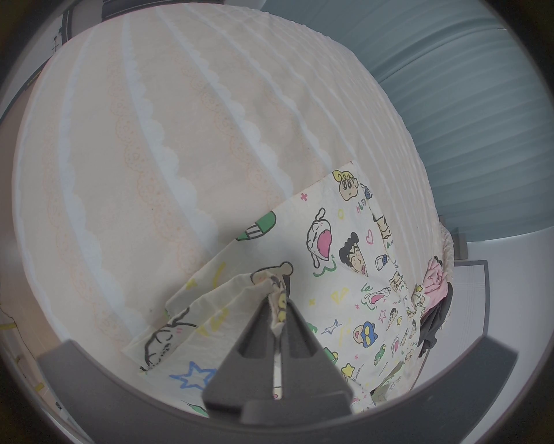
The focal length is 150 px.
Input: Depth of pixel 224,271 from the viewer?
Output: About 3.8 inches
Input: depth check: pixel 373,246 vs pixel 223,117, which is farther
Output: Pixel 373,246
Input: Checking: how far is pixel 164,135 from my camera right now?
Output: About 3.5 inches
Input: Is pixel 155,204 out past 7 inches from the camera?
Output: No
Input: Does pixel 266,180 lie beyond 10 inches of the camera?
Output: No
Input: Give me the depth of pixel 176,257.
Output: About 3.4 inches
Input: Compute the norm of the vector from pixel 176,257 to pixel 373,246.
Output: About 9.2 inches
